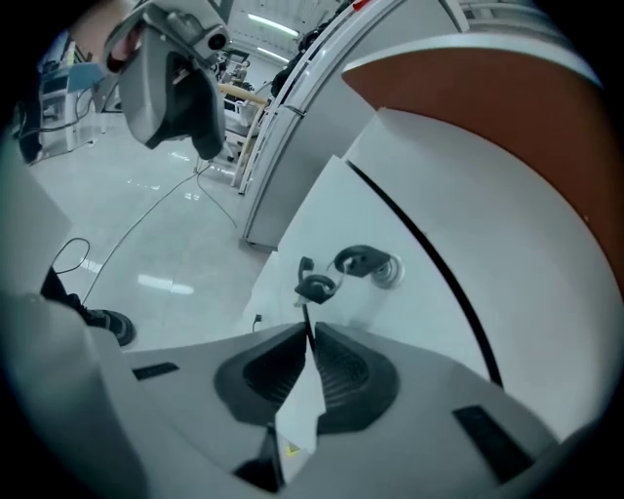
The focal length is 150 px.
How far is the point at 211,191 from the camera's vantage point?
0.890 m

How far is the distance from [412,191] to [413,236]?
0.100ft

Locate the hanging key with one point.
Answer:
(315,287)

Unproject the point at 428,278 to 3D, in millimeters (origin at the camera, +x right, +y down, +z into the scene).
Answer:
(64, 15, 69)

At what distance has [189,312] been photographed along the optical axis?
44.9 cm

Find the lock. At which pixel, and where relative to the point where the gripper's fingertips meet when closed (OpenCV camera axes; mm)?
[387, 271], offset (64, -37, -1)

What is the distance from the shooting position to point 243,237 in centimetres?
76.5

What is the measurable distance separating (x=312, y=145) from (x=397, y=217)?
540 millimetres

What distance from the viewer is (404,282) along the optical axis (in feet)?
0.268

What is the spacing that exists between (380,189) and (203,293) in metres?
0.708

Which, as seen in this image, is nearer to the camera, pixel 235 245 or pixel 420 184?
pixel 420 184

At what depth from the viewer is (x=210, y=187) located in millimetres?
905

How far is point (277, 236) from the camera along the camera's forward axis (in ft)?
2.682

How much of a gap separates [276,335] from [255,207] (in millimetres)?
665

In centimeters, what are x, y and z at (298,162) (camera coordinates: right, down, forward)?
(-5.9, -34.7, 52.3)

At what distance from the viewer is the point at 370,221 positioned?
0.120 m

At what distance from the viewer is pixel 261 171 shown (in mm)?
534

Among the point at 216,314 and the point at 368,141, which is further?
the point at 216,314

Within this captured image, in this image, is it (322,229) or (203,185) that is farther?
(203,185)
